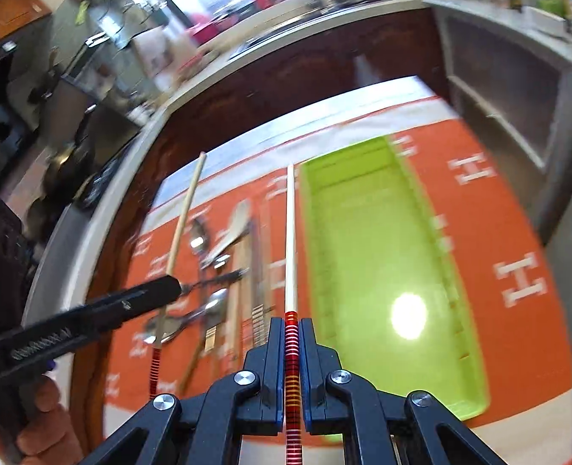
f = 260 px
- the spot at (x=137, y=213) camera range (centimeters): 69.1
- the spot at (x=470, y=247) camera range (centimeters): 21.4
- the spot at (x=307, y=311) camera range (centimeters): 26.3
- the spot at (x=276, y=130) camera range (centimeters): 51.0
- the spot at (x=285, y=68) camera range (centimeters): 82.1
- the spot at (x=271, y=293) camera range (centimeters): 29.5
